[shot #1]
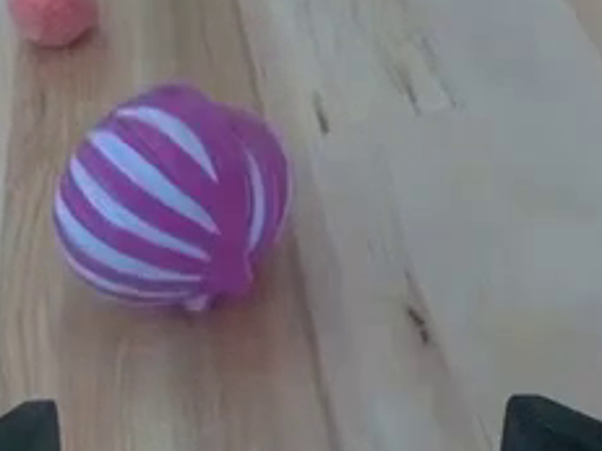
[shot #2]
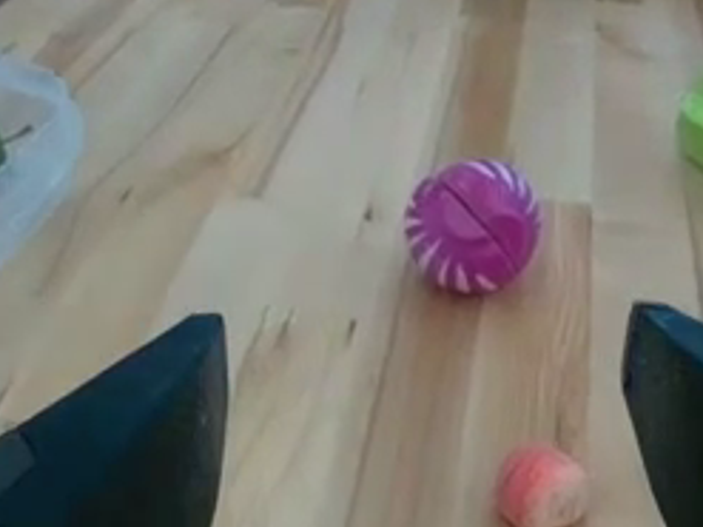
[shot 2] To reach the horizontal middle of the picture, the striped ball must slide left.
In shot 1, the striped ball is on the left.
